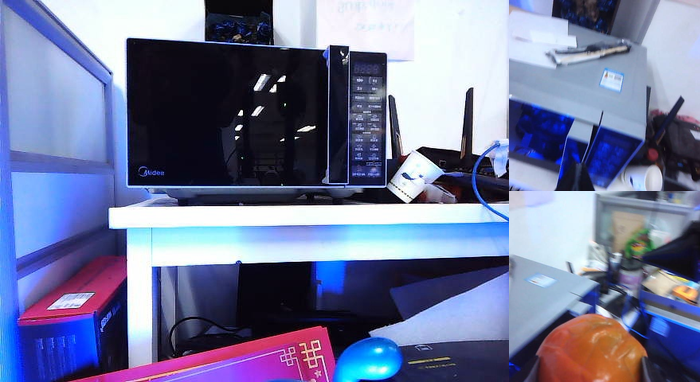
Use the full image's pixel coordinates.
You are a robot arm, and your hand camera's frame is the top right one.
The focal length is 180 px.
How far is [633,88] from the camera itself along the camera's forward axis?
1.238ft

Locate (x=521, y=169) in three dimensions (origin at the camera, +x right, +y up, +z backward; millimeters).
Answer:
(-217, -195, -466)

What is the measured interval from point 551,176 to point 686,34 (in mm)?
557

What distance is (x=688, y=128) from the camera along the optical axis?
1.999ft

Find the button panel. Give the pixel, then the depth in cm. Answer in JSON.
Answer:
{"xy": [612, 159], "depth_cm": 35.8}

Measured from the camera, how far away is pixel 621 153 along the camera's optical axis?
13.25 inches

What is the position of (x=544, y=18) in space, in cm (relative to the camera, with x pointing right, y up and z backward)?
(-16.2, 20.8, -48.4)

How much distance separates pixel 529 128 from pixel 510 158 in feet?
0.63

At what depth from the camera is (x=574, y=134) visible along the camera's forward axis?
277 millimetres

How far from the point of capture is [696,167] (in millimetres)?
514

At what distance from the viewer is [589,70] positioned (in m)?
0.38

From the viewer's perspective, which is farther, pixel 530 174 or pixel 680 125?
pixel 680 125

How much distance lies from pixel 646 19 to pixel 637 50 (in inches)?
9.36

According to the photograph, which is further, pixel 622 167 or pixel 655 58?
pixel 655 58

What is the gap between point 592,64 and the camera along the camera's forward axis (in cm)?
40.1

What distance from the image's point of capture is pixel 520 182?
17.64 inches

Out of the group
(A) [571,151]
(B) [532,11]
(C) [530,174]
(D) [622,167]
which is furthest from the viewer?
(B) [532,11]

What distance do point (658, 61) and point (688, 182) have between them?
0.38m
